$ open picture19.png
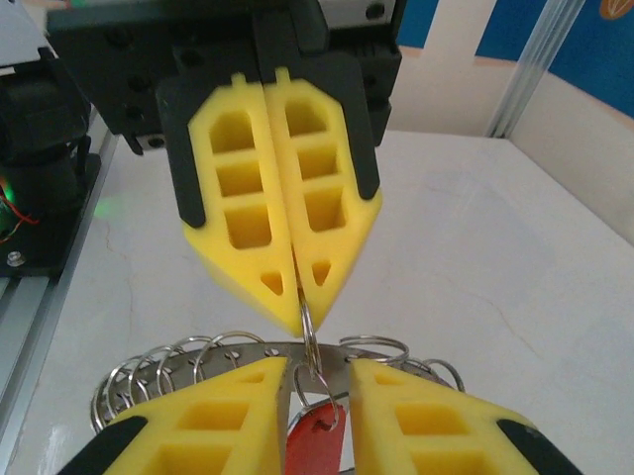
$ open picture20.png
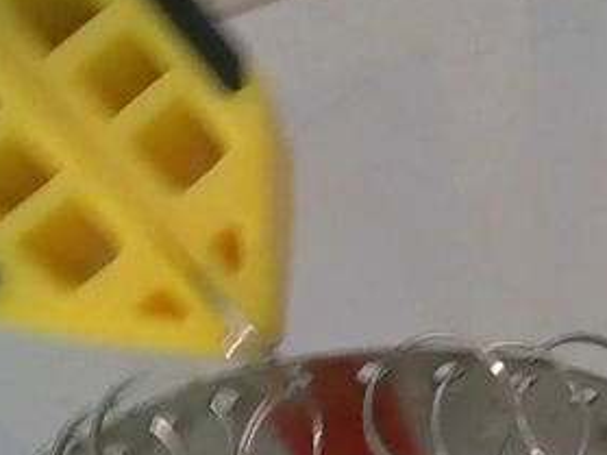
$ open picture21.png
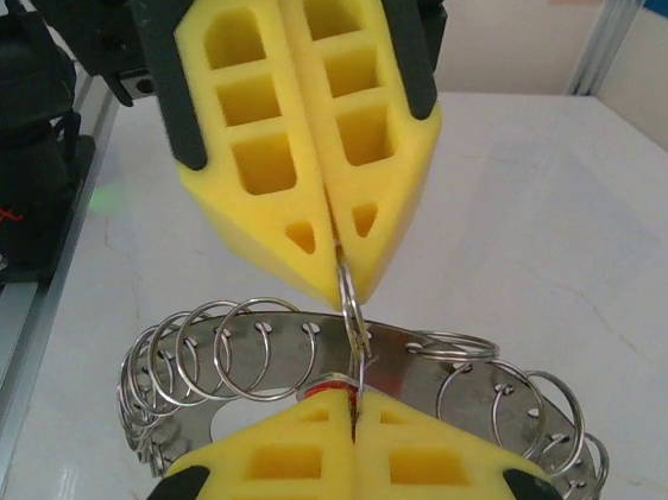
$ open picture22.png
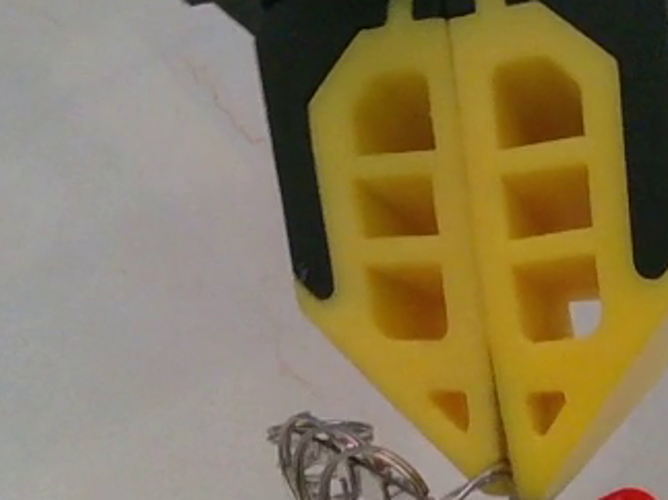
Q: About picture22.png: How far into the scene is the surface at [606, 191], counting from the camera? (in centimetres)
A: approximately 9.3 cm
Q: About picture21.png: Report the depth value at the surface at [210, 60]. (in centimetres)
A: approximately 8.6 cm
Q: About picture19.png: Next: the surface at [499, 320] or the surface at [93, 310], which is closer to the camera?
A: the surface at [93, 310]
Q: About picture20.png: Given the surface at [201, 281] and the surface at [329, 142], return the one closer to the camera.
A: the surface at [201, 281]
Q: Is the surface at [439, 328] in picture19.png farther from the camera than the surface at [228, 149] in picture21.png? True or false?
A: true
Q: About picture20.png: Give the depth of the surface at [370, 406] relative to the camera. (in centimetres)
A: approximately 12.6 cm
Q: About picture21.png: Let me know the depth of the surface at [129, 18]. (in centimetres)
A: approximately 11.0 cm
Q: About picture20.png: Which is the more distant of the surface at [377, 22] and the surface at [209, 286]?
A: the surface at [377, 22]
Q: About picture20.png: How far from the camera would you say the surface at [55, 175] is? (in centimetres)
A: approximately 11.6 cm
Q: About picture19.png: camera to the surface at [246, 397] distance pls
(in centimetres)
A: approximately 7.1 cm
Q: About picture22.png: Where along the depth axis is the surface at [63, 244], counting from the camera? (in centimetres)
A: approximately 45.5 cm
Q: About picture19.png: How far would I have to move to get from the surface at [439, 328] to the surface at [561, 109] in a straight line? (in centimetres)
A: approximately 57.1 cm
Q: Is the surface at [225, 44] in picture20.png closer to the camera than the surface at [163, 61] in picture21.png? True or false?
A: false
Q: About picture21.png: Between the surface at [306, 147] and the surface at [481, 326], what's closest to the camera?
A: the surface at [306, 147]
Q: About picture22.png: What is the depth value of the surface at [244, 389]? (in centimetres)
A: approximately 35.0 cm
